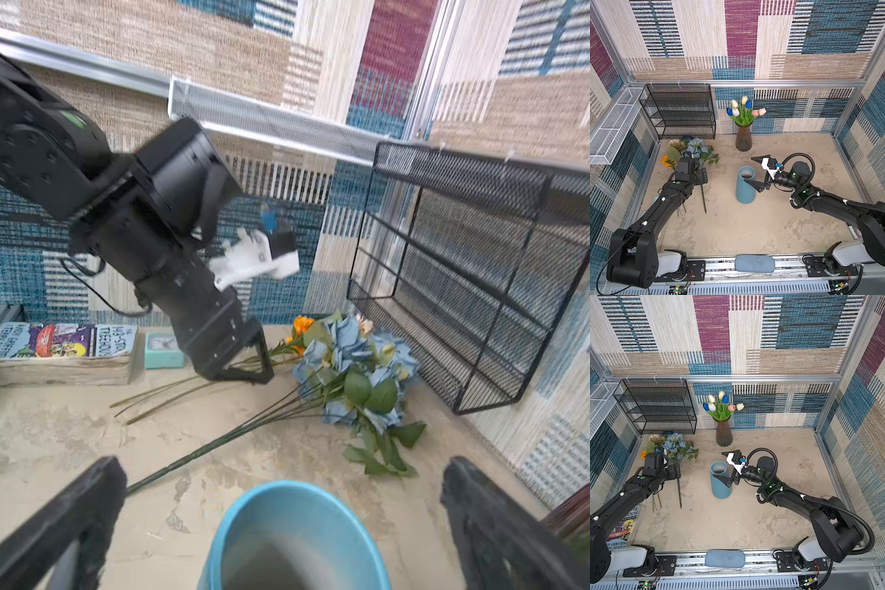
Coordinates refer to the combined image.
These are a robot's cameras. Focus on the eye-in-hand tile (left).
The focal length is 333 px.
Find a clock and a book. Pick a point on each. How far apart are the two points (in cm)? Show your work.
Clock: at (164, 349), depth ≈ 53.1 cm
Book: at (55, 342), depth ≈ 50.1 cm
Gap in the image plane ≈ 15.4 cm
Depth gap = 53.1 - 50.1 = 3.0 cm
Distance = √(gap in the image plane² + depth gap²) = √(15.4² + 3.0²) = 15.7 cm
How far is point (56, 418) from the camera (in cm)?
41.9
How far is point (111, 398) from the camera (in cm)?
46.3
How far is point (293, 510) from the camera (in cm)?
15.6
